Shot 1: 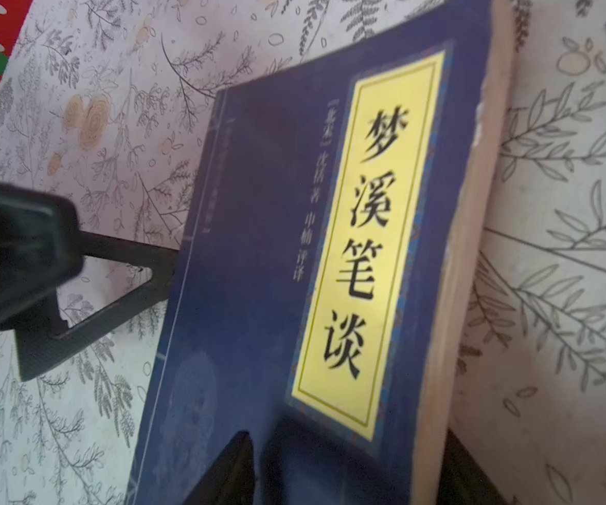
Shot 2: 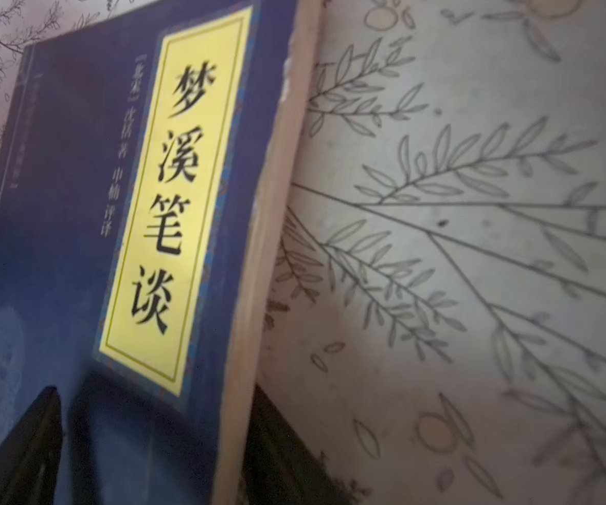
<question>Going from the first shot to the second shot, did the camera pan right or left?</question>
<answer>Right.</answer>
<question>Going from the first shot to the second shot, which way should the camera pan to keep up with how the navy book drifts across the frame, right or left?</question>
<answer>Left.</answer>
